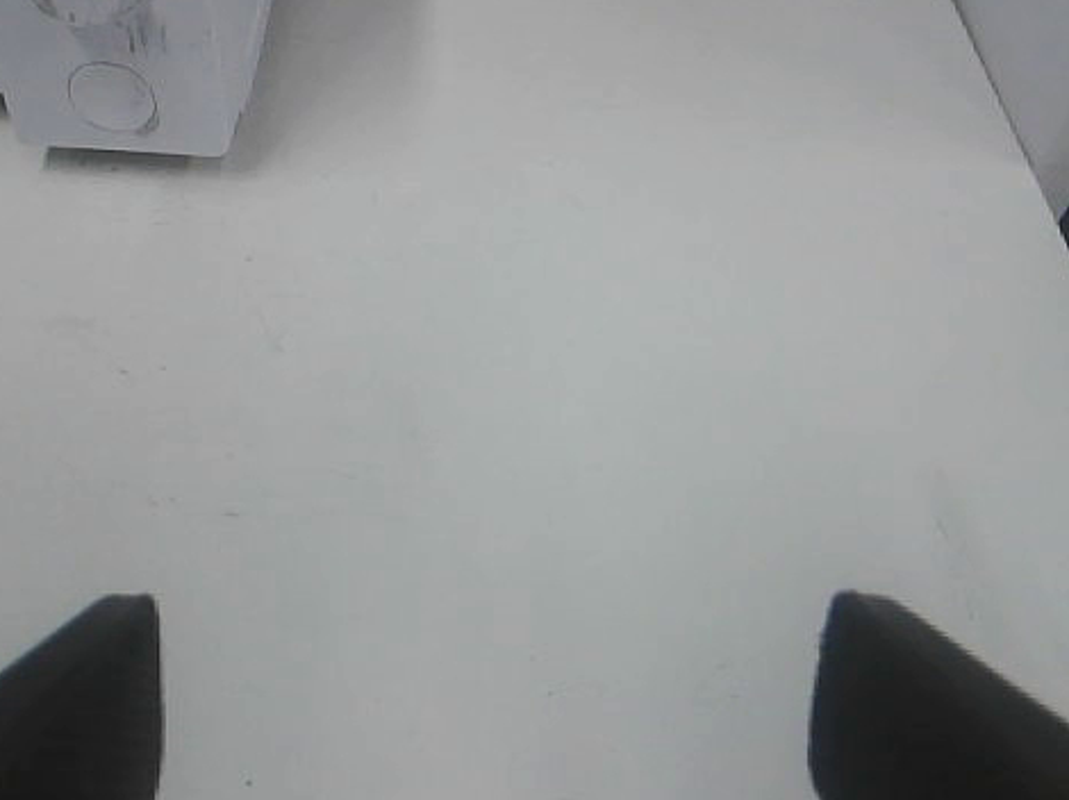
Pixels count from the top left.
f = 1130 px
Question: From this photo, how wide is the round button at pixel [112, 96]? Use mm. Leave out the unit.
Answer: 34

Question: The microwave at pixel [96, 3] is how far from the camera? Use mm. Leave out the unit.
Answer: 430

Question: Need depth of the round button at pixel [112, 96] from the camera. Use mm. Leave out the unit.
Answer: 482

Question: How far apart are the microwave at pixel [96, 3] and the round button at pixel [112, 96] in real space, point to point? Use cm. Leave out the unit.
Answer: 6

